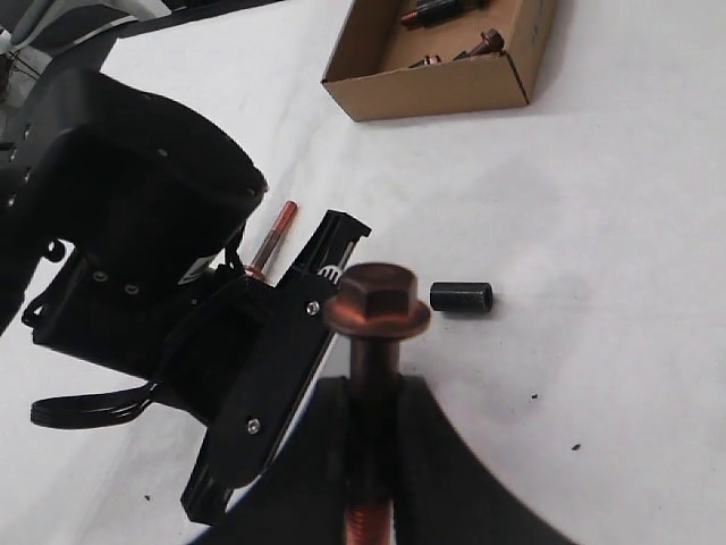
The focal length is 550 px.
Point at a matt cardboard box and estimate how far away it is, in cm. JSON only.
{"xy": [431, 90], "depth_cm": 38.0}
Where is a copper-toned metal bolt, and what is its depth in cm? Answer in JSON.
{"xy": [374, 298], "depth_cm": 8.9}
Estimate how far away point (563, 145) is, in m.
0.344
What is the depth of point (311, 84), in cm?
49.3
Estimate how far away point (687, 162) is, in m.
0.302
